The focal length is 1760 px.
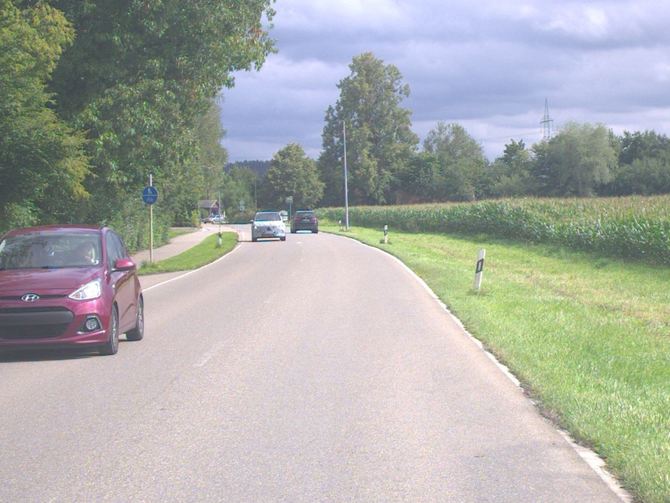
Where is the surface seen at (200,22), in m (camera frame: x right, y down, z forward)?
(-4.69, -7.90, 61.48)

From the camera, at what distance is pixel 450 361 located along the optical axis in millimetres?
18388

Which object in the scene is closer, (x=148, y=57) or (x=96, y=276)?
(x=96, y=276)

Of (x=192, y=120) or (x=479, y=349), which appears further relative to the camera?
(x=192, y=120)

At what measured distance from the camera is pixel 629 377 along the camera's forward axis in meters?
16.2

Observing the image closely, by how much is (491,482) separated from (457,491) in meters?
0.28

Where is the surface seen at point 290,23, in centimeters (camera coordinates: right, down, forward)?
(-155, -784, 6102)

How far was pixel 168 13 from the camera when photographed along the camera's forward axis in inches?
2253

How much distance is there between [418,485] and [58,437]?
338cm

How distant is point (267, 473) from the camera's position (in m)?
10.4

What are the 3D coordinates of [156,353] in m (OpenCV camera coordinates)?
(-2.00, 1.14, 19.81)

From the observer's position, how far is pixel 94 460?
11.1m

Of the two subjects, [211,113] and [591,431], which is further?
[211,113]

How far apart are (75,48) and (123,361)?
31839 mm

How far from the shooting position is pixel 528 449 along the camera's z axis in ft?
38.0

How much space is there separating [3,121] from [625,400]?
38451mm

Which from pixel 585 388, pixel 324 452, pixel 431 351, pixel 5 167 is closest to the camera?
pixel 324 452

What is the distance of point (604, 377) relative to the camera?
53.2ft

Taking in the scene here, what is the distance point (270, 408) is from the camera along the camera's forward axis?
555 inches

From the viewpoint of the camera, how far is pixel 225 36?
6251 centimetres

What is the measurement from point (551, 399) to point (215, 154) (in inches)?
2435

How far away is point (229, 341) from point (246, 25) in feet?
134

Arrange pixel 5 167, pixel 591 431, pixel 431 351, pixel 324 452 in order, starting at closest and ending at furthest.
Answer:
pixel 324 452 < pixel 591 431 < pixel 431 351 < pixel 5 167
